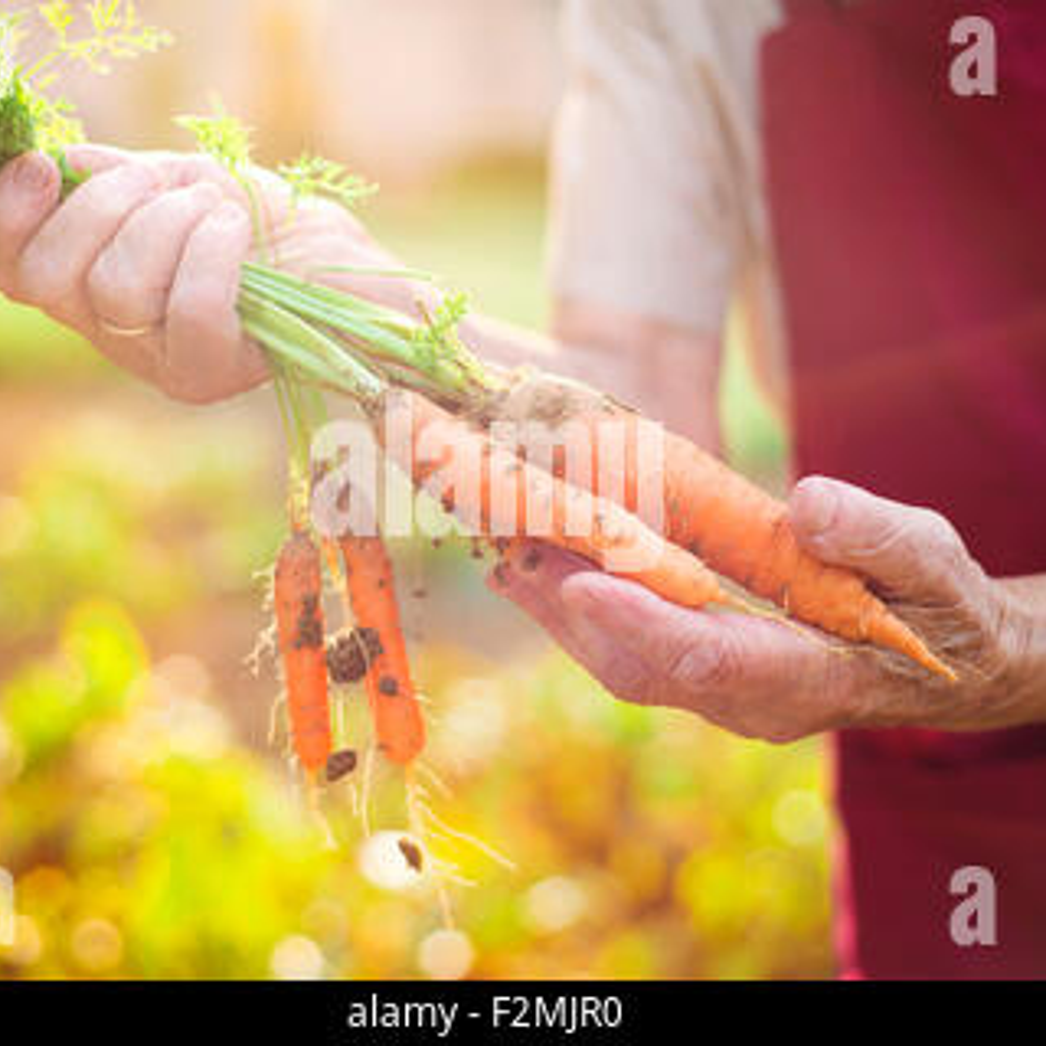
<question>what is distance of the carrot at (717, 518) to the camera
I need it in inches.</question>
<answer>18.3 in</answer>
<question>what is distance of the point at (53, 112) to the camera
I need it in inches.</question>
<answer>16.5 in</answer>
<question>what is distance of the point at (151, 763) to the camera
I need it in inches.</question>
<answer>27.3 in</answer>
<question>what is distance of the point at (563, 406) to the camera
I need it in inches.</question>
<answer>17.1 in</answer>
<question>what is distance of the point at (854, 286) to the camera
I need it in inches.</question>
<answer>21.5 in</answer>
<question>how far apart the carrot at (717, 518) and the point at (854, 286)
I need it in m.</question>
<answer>0.138 m</answer>
